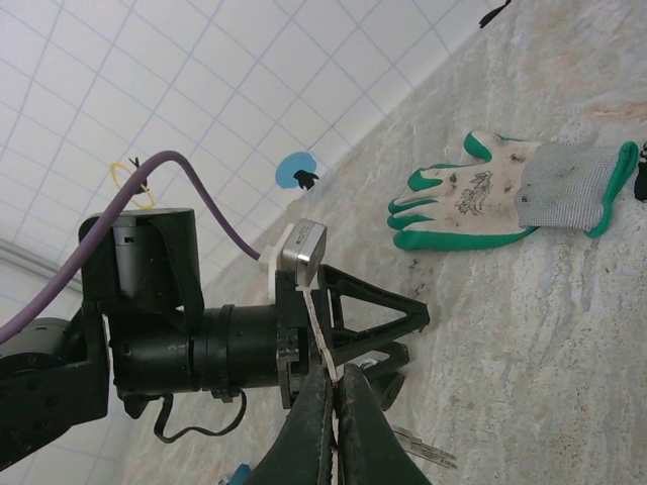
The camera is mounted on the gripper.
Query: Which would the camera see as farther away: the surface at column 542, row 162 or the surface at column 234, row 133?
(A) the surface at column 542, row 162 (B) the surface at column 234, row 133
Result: (B) the surface at column 234, row 133
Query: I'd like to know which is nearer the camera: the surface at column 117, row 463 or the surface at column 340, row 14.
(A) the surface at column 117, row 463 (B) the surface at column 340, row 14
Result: (B) the surface at column 340, row 14
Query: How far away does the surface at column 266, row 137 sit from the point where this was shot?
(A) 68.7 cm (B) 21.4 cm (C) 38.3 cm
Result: (A) 68.7 cm
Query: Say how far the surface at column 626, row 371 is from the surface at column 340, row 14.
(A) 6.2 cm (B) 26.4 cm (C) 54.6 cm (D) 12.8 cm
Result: (C) 54.6 cm
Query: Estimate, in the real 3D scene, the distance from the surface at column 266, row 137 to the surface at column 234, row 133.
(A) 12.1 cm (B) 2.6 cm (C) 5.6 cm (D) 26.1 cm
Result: (C) 5.6 cm
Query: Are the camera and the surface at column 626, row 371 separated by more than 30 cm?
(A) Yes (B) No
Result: (B) No
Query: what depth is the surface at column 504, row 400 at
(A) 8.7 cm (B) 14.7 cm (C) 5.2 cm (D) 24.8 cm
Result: (D) 24.8 cm
